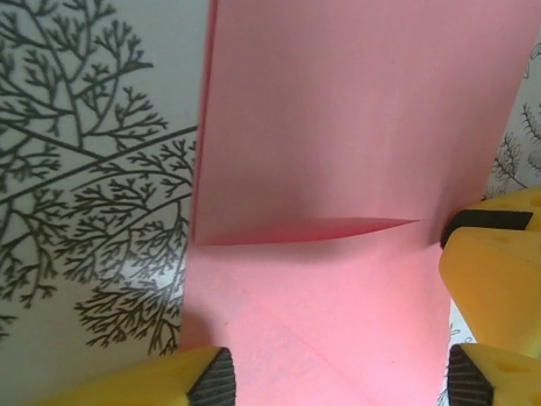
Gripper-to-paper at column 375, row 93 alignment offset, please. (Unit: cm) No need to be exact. It needs 1 centimetre to the right and 5 centimetres up.
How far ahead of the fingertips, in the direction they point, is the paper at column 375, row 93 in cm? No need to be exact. 3 centimetres forward.
